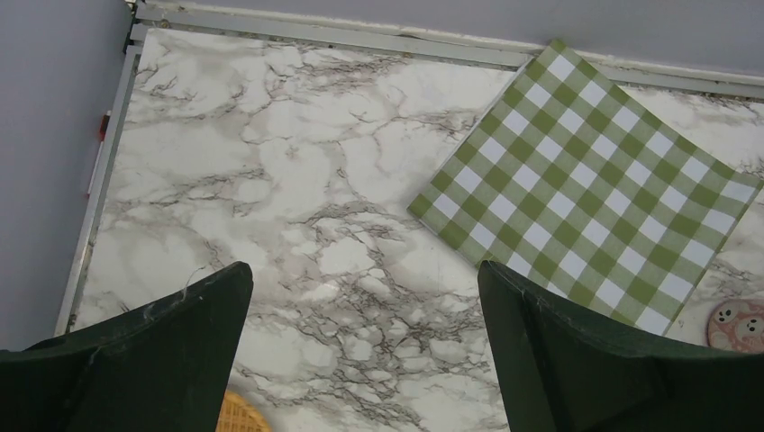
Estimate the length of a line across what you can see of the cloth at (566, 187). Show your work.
Physical span ≈ 29.5 cm
Opposite edges: (477, 125), (698, 279)
Span in pixels = √((698 − 477)² + (279 − 125)²) = 269 px
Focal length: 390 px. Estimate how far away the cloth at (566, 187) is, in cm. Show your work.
Distance from the camera = focal length × physical span / span in pixels = 390 × 29.5 / 269 = 42.8 cm
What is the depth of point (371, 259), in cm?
42.4
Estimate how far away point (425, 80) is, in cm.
47.1
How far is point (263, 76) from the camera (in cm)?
45.8
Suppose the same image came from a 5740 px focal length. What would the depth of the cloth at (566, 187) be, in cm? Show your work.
Distance from the camera = focal length × physical span / span in pixels = 5740 × 29.5 / 269 = 629.5 cm
